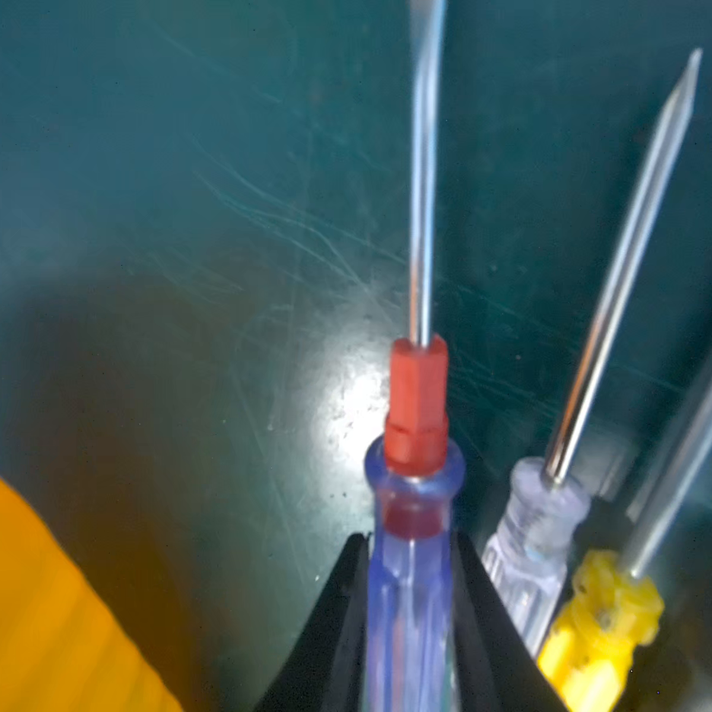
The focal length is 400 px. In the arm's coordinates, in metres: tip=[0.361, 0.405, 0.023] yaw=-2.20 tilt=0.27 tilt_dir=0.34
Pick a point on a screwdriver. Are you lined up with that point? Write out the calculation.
Screwdriver: at (549, 505)
Going straight down, the gripper lands at: (400, 572)
Offset right in the picture ≈ 0.030 m
Offset up in the picture ≈ 0.025 m
Picture right, in the arm's axes = (cos(yaw), sin(yaw)) = (cos(-2.20), sin(-2.20)) = (-0.589, -0.808)
Picture up, in the arm's axes = (-sin(yaw), cos(yaw)) = (0.808, -0.589)
Move = offset right · picture right + offset up · picture up = 0.030 · (-0.589, -0.808) + 0.025 · (0.808, -0.589) = (0.003, -0.039) m
Goal = tip + move = (0.361, 0.405) + (0.003, -0.039) = (0.364, 0.366) m
Length of the move = √(0.003² + (-0.039)²) = 0.039 m
Lined up (within 0.02 m)? 0.039 ≥ 0.02, so no
